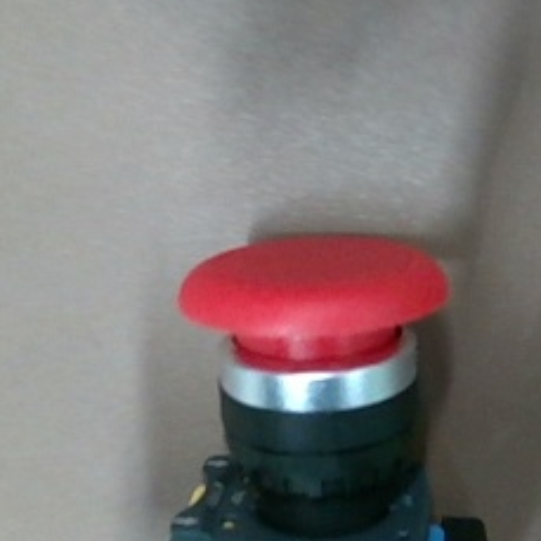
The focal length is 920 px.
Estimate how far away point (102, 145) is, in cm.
15.3
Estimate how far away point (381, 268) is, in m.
0.13
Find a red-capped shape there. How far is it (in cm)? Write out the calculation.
Position in the image: (301, 301)
Endpoints: (180, 309), (447, 295)
Size in the image = √((447 - 180)² + (309 - 295)²) = 267 px
True size ≈ 3.8 cm
Distance from the camera = focal length × true size / size in the image = 920 × 3.8 / 267 = 13.1 cm
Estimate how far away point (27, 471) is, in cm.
16.6
